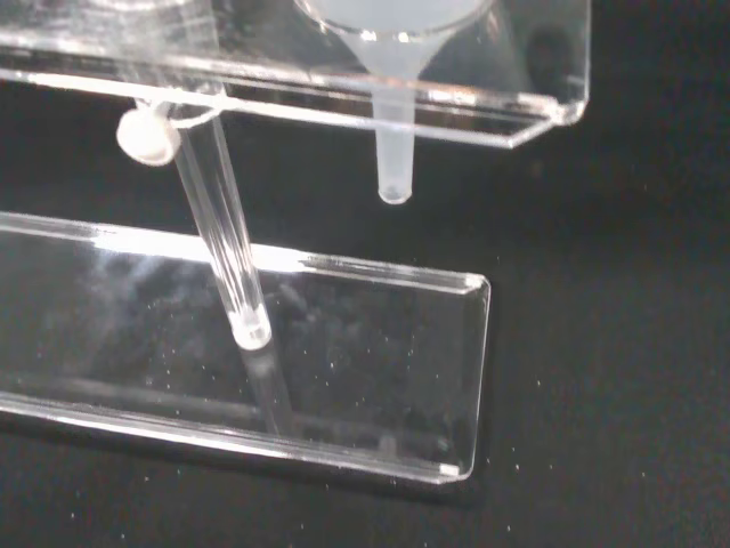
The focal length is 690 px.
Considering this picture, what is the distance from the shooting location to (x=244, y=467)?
10.80 inches

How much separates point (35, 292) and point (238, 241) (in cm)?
13.4

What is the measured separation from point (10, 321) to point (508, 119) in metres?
0.263

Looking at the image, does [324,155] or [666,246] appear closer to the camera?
[666,246]

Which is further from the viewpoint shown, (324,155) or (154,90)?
(324,155)

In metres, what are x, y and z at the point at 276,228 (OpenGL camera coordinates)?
(-0.045, 0.023, -0.346)

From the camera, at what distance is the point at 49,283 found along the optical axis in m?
0.324

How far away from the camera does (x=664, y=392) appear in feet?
0.954

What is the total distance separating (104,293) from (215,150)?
0.474 feet

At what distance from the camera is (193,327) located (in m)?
0.309

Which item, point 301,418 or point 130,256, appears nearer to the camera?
point 301,418

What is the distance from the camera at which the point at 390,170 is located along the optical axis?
0.200 m

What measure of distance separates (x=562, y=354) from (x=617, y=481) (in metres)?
0.057

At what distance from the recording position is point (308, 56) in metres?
0.138

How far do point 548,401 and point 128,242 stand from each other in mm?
208

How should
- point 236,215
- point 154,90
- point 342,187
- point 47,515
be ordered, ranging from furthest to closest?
point 342,187
point 47,515
point 236,215
point 154,90

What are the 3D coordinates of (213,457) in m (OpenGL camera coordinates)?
(-0.061, -0.072, -0.277)

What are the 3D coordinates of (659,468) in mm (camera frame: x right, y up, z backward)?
(113, -75, -272)

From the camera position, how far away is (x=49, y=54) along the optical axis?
0.469 feet

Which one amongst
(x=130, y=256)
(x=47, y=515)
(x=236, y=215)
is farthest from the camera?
(x=130, y=256)

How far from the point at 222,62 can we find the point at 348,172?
8.99 inches

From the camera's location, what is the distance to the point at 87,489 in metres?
0.271

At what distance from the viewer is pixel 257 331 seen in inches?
11.55
